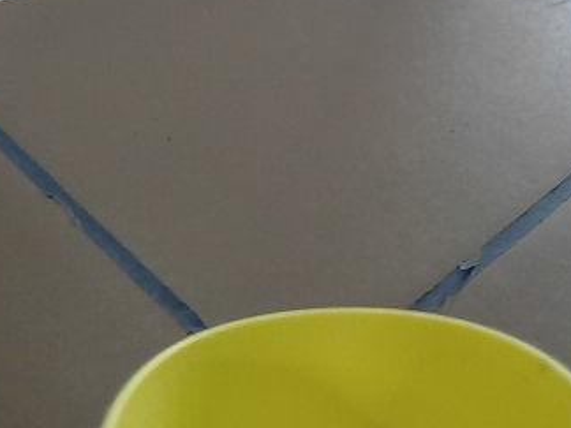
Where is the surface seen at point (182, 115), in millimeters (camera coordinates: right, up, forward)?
(-64, 61, 506)

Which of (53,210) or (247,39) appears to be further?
(247,39)

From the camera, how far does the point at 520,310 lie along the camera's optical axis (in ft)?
1.29

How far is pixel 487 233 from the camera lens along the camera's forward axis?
0.43m

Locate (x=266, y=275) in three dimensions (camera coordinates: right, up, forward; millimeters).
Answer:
(-9, -31, 412)

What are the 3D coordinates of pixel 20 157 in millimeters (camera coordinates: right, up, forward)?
(-155, 33, 478)

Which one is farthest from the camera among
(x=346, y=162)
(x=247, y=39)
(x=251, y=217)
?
(x=247, y=39)

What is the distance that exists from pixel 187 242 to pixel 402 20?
0.26 metres

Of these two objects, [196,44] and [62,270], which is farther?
[196,44]

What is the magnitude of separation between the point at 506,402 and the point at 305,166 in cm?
34.4

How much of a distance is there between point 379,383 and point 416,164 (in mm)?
339

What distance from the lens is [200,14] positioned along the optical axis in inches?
23.35

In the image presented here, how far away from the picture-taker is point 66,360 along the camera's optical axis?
0.38 meters

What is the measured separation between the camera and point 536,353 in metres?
0.13

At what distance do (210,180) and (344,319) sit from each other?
325mm

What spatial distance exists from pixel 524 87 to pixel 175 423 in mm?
442

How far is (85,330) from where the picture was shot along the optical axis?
38.9 centimetres

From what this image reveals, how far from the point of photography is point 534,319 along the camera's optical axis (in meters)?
0.39

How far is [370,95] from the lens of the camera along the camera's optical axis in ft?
1.71

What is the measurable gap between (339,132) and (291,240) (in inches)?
3.68

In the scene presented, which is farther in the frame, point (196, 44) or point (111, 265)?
point (196, 44)

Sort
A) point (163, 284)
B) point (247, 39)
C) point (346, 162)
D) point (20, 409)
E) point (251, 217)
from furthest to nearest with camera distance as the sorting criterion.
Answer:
point (247, 39) → point (346, 162) → point (251, 217) → point (163, 284) → point (20, 409)

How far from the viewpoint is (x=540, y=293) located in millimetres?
402
